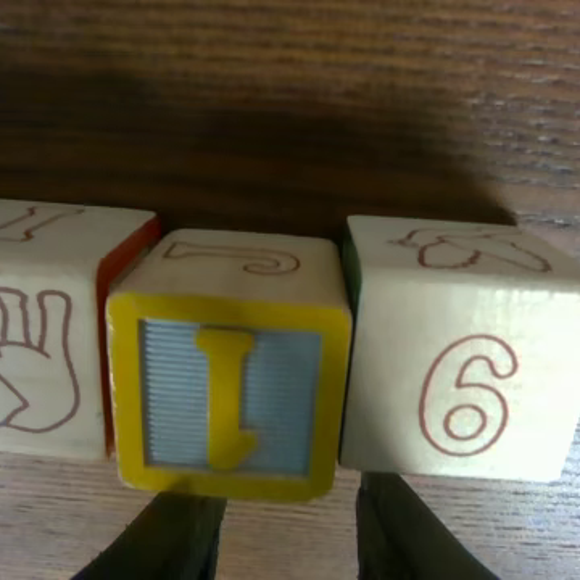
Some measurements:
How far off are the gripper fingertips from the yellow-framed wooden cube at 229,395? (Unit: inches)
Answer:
Around 1.4 in to the yellow-framed wooden cube at 229,395.
